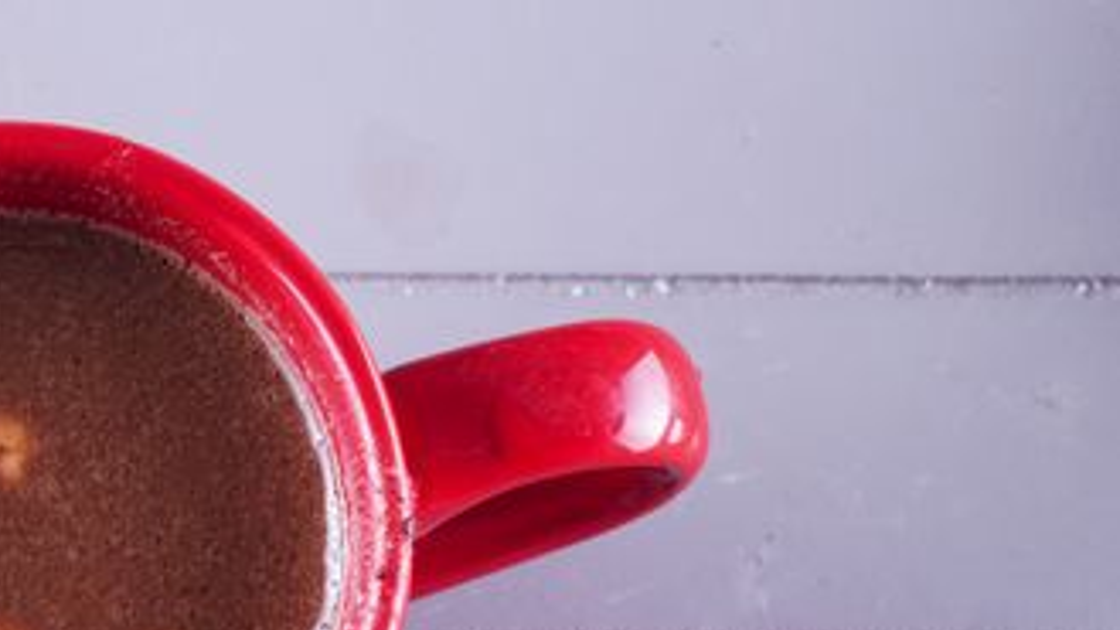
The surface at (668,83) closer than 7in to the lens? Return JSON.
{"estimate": false}
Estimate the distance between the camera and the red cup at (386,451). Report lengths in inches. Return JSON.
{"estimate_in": 14.4}
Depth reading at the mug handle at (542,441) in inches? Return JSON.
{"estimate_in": 14.3}
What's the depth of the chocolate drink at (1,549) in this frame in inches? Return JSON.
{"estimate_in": 14.8}
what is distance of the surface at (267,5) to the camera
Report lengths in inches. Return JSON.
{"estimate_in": 17.0}
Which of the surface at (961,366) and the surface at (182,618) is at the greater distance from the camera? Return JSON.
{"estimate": "surface at (961,366)"}
